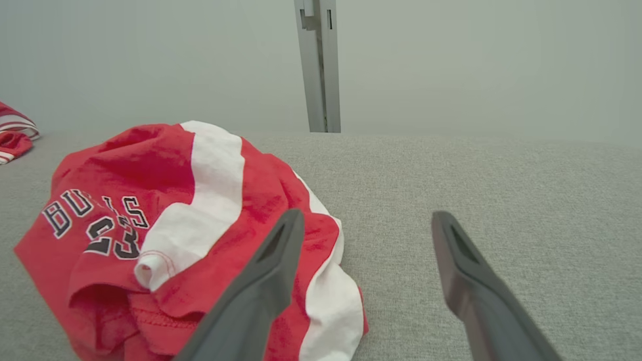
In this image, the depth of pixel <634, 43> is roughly 569 millimetres.
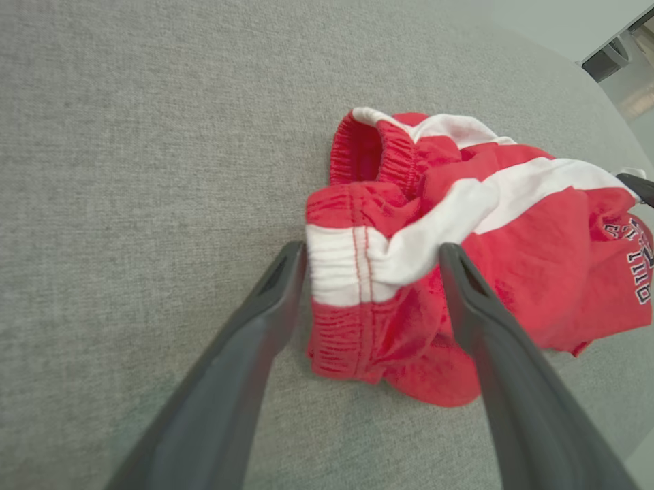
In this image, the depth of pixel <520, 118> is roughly 277 millimetres.
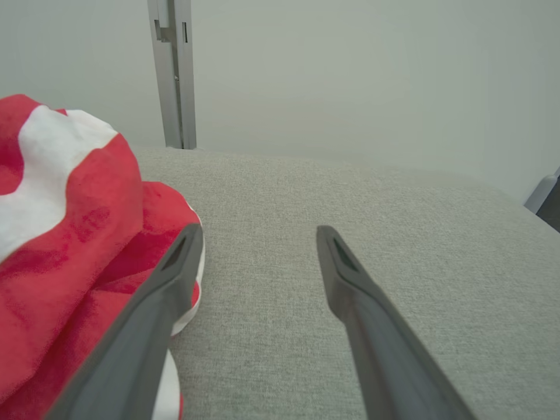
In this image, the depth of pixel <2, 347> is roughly 97 millimetres.
